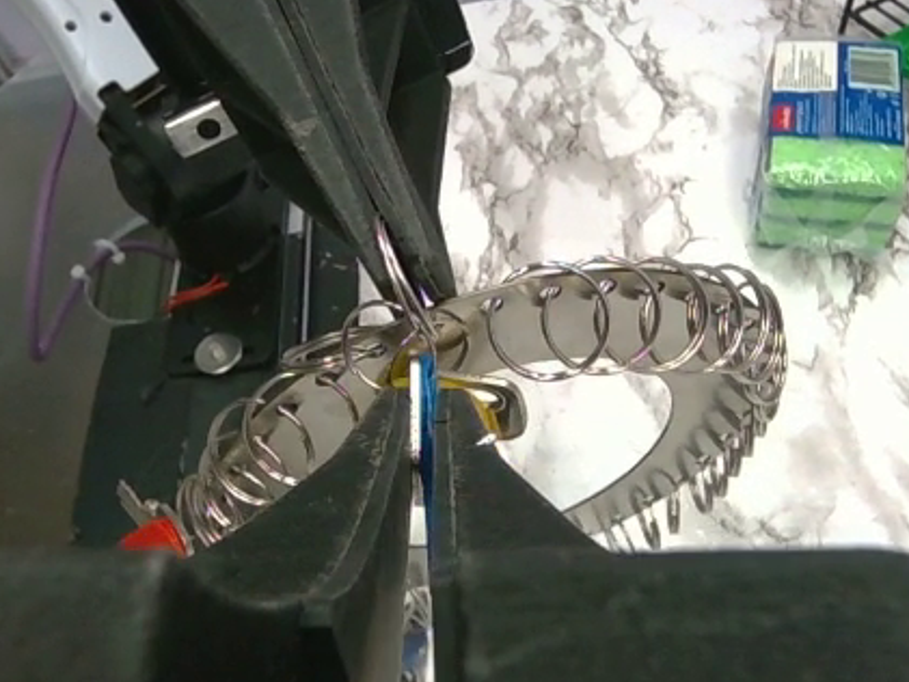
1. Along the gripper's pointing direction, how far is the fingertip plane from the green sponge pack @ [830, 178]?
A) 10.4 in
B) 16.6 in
A
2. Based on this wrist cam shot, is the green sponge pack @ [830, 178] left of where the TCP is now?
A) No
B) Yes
A
